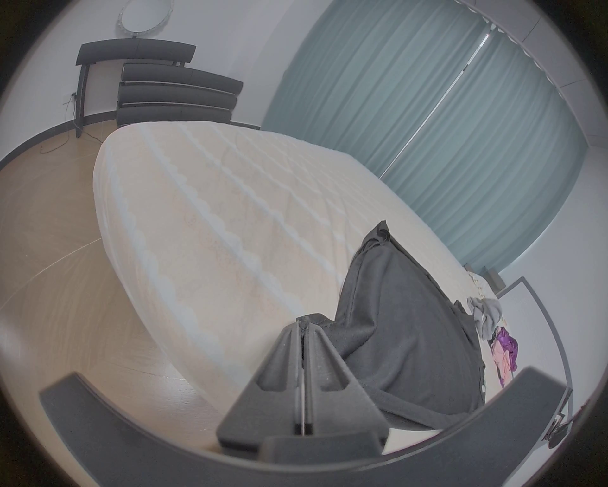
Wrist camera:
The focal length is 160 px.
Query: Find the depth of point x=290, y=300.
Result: 0.150 m
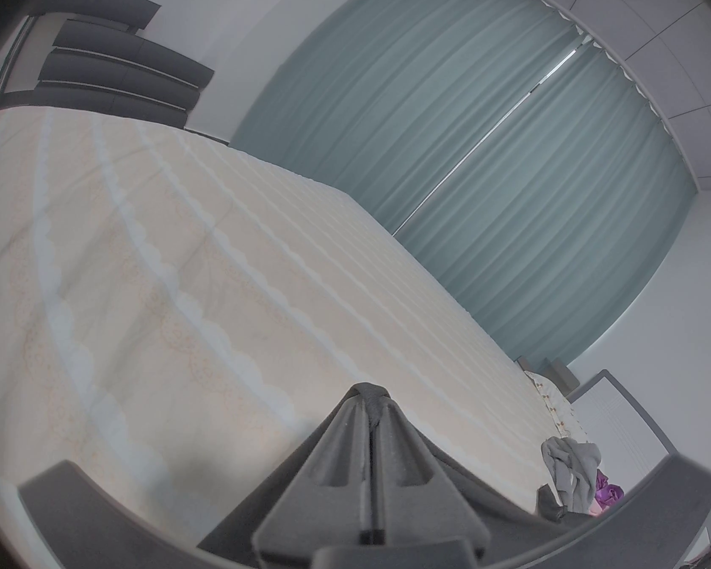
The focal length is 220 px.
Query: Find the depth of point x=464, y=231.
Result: 1.265 m
